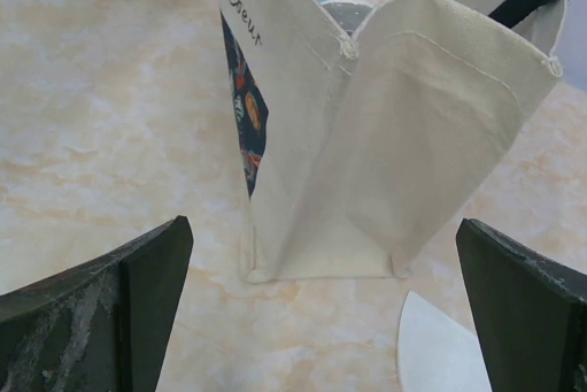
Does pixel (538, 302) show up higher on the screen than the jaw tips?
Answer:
No.
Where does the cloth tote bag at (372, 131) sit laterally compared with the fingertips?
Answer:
2.7 centimetres right or so.
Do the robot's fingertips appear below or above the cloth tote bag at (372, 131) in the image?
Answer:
The robot's fingertips appear below the cloth tote bag at (372, 131) in the image.
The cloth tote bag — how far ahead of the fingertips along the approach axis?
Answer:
11.6 centimetres from the fingertips.
